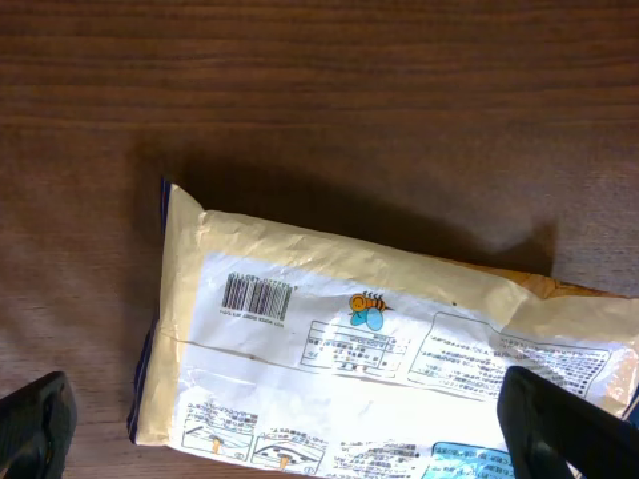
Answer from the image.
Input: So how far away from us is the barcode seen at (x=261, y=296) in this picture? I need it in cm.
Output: 16.5cm
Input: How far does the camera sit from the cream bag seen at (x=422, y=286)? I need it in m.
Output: 0.173m
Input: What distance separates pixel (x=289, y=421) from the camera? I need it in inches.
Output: 7.3in
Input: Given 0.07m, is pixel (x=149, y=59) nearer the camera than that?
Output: no
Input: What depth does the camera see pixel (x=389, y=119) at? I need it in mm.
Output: 183mm
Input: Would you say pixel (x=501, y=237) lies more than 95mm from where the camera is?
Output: yes
